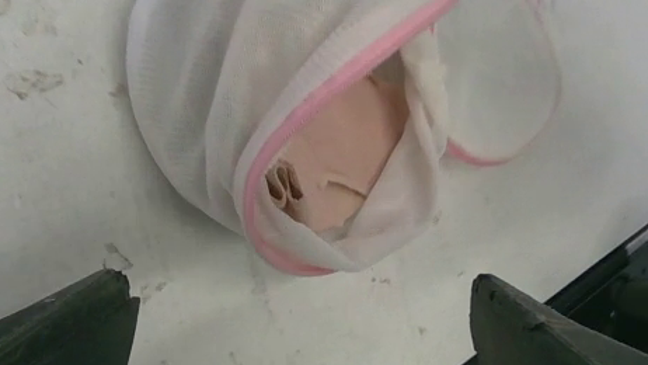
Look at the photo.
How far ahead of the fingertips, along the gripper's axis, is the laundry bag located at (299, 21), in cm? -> About 8.8 centimetres.
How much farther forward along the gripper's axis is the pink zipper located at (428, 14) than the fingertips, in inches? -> About 3.8 inches.
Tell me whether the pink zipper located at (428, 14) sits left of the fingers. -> No.
